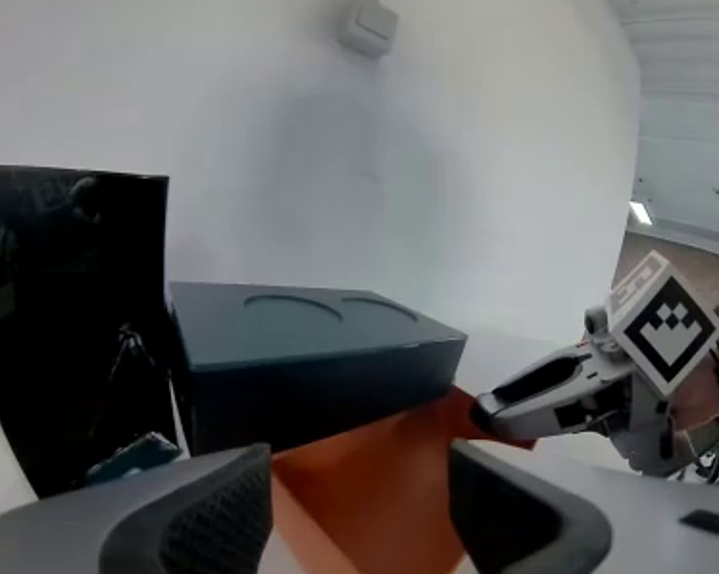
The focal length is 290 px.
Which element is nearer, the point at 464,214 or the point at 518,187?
the point at 464,214

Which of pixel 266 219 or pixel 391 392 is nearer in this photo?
pixel 391 392

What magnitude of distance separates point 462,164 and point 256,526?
28.15 inches

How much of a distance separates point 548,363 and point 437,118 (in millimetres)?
535

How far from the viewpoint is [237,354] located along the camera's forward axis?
13.8 centimetres

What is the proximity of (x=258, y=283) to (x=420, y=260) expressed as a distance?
35.1 centimetres

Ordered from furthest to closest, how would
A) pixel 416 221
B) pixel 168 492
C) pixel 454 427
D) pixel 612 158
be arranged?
pixel 612 158, pixel 416 221, pixel 454 427, pixel 168 492

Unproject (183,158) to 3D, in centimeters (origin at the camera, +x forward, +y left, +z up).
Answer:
(36.8, 25.4, 19.0)

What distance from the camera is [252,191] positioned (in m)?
0.431

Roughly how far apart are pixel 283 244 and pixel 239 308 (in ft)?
0.946

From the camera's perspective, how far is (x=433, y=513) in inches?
8.05

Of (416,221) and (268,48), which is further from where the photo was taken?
(416,221)

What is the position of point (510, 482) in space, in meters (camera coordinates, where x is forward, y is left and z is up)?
(0.070, -0.046, -0.059)

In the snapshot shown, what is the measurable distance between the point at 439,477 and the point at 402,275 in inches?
17.08

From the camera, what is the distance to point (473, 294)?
770 millimetres

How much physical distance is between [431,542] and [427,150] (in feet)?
2.077

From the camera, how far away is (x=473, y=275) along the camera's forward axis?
2.455 ft

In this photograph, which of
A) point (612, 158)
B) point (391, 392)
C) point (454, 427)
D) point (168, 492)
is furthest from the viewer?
point (612, 158)

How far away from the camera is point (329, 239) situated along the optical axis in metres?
0.518

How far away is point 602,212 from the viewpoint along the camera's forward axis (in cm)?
116.1

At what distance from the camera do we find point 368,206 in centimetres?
53.9

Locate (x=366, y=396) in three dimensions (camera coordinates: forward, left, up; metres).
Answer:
(0.193, -0.005, -0.077)

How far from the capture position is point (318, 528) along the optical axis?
12.9cm
